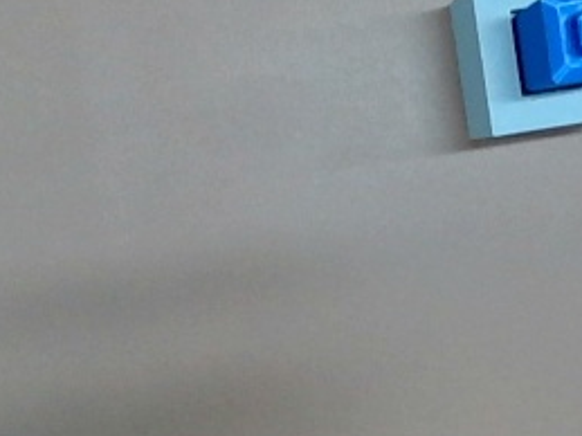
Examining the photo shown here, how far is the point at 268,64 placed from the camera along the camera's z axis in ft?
1.89

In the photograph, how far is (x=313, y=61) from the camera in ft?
1.88

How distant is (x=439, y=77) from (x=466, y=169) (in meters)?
0.06

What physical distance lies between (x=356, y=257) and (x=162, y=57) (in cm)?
18.2

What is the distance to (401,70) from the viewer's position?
1.876 ft

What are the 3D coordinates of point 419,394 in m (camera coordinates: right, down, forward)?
(0.088, 0.121, 0.583)

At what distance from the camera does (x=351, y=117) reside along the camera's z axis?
575 mm

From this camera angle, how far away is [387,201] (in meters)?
0.58

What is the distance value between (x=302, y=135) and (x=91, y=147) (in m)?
0.14

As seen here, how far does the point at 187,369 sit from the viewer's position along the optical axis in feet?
1.93

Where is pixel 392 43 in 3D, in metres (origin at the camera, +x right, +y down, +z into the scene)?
(0.067, -0.114, 0.571)

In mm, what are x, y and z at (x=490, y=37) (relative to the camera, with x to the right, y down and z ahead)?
(116, -104, 495)

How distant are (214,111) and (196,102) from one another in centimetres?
1.3

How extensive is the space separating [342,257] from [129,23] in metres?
0.21

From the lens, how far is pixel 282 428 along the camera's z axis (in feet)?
1.93

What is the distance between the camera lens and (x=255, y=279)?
0.58 m

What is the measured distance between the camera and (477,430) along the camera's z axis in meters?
0.58

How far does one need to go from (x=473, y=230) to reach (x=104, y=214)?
0.24 meters
